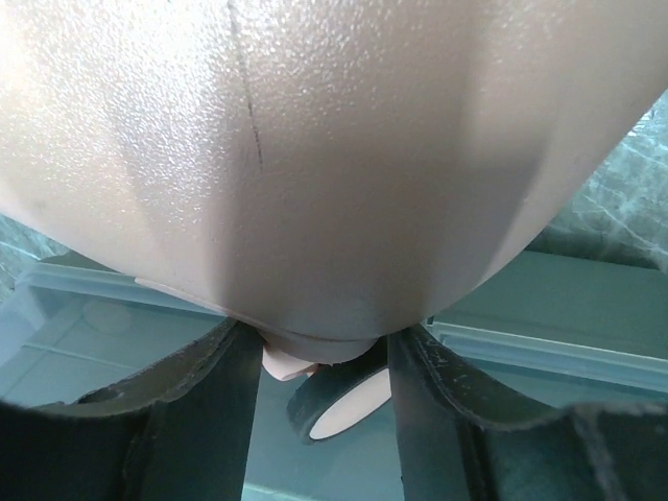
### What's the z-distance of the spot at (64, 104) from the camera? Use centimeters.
7 centimeters, roughly.

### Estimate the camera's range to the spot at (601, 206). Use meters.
Depth: 0.28 meters.

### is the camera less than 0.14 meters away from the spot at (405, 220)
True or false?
true

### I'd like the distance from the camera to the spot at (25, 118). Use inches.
3 inches from the camera.

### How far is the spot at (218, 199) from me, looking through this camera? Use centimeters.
Maybe 8 centimeters.

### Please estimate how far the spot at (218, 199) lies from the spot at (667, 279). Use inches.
Straight line: 12 inches.

